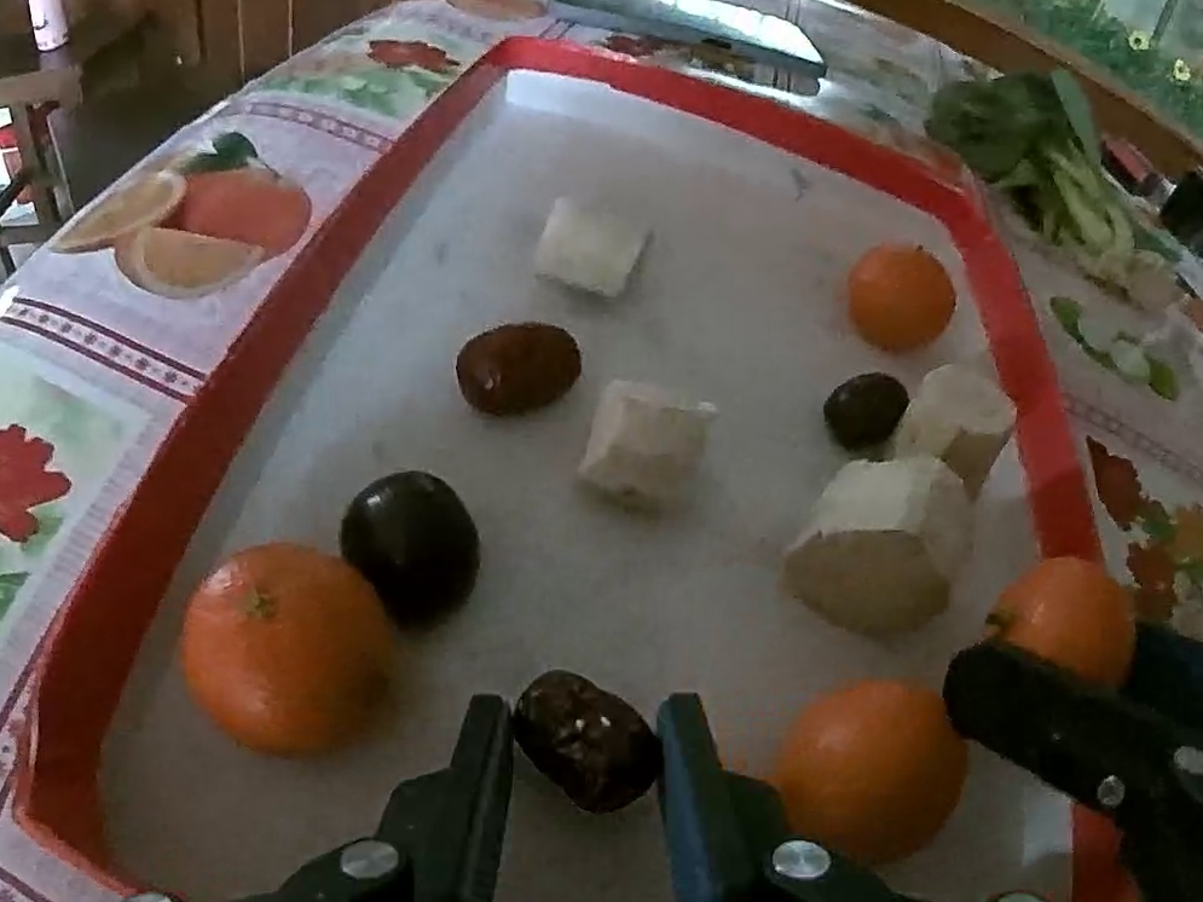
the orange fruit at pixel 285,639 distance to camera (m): 0.105
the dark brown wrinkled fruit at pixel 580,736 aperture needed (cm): 1.8
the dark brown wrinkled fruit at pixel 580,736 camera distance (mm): 113
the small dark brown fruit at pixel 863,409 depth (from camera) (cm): 18.1
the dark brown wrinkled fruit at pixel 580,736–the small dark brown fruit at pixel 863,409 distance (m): 0.118
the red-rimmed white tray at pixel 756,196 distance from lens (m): 0.254
